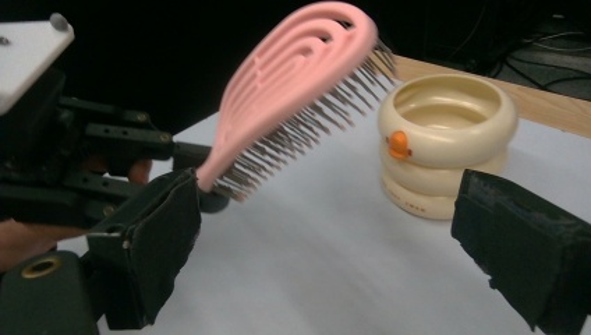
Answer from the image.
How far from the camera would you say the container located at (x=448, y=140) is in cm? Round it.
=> 21
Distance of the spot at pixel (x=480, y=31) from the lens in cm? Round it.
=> 133
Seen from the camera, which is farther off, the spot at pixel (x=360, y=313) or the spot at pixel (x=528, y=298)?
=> spot at pixel (x=360, y=313)
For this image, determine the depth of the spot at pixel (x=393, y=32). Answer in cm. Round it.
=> 149
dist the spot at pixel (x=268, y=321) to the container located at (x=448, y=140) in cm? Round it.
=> 19
